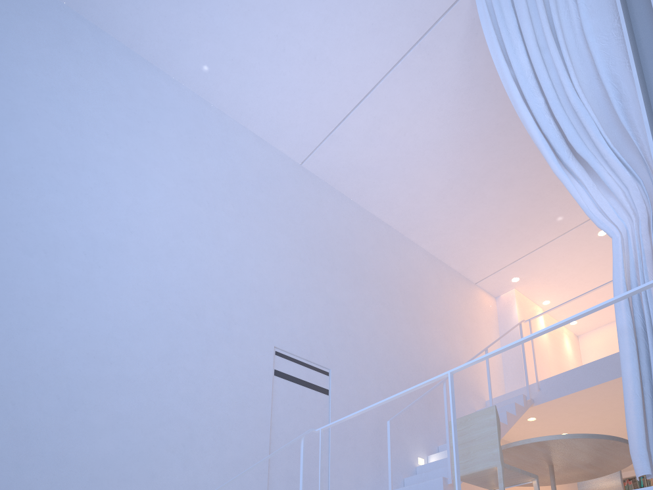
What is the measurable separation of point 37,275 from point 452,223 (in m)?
2.67

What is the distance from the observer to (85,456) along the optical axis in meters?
1.87

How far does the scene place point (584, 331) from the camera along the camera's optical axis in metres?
4.98

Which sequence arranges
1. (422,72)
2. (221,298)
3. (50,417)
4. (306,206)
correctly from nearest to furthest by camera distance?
1. (50,417)
2. (221,298)
3. (422,72)
4. (306,206)

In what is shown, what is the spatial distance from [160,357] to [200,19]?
1586 mm

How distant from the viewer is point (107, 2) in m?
3.00

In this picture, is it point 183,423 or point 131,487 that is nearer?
point 131,487

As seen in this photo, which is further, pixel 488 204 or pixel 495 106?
pixel 488 204

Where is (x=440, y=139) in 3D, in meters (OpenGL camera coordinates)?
(0.64, 0.54, -3.50)

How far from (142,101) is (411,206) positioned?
1.71 metres

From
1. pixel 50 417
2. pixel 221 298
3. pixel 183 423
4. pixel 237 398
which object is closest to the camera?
pixel 50 417

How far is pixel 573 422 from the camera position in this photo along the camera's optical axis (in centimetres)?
370

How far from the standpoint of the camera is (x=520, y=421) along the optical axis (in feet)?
12.1

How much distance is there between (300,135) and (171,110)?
28.3 inches

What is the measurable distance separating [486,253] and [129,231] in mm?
2607

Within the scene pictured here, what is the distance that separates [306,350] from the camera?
289 centimetres

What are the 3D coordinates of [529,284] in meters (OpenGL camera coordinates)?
(1.60, -0.30, -4.47)

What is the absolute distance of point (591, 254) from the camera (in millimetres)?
4196

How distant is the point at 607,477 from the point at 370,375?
4.55 feet

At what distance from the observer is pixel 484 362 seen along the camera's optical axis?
4.05 metres

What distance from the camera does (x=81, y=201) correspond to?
2482mm

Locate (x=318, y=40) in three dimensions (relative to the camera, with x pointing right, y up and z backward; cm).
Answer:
(-4, 89, -310)
